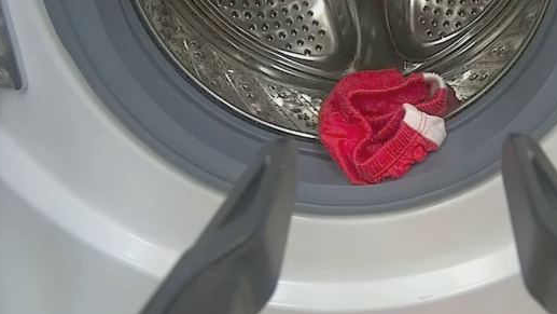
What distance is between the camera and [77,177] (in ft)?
1.294

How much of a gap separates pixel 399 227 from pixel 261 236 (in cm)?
32.0

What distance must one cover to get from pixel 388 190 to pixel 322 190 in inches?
1.85

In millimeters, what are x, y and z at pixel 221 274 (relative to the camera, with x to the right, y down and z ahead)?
(-8, 17, 83)

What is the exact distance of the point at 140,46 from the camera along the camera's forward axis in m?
0.384

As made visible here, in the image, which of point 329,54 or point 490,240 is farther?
point 329,54

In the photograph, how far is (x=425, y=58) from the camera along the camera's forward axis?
2.184 feet

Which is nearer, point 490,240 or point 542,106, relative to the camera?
point 542,106

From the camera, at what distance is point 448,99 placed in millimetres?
398

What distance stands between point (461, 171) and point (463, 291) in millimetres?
106

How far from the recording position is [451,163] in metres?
0.356

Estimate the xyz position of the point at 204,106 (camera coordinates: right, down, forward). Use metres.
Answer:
(-0.055, -0.039, 0.422)

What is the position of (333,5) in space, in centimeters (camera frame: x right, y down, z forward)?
(7.0, -19.3, 66.3)

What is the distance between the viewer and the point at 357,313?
1.385ft

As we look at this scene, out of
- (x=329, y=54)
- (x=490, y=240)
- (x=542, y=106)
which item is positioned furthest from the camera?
(x=329, y=54)

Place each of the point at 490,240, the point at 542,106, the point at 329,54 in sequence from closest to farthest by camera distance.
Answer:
1. the point at 542,106
2. the point at 490,240
3. the point at 329,54

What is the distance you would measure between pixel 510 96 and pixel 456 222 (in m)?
0.104

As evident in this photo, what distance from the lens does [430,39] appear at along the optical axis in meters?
0.658

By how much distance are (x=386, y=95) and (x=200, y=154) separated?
143mm

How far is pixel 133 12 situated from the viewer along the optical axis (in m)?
0.394

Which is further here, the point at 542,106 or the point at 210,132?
the point at 210,132

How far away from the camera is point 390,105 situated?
1.329 feet

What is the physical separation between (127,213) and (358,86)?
0.630ft
